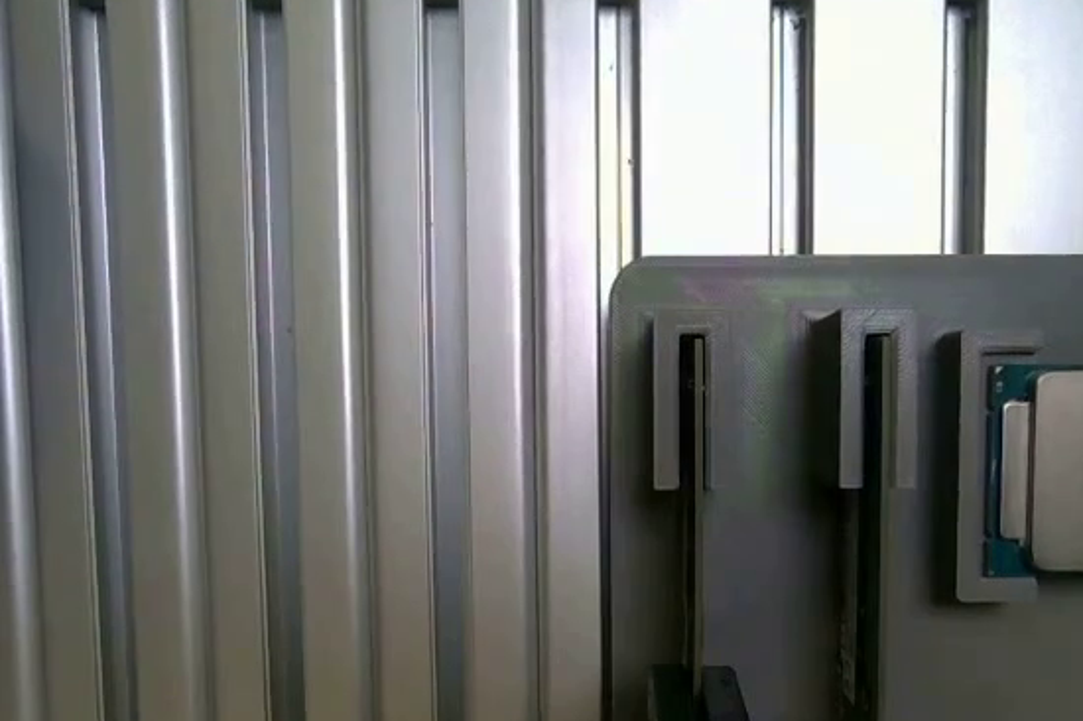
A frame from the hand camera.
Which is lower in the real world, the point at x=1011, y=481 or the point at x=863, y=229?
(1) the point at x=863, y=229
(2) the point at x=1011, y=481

(1)

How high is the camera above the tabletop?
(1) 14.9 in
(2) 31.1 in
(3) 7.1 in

(3)

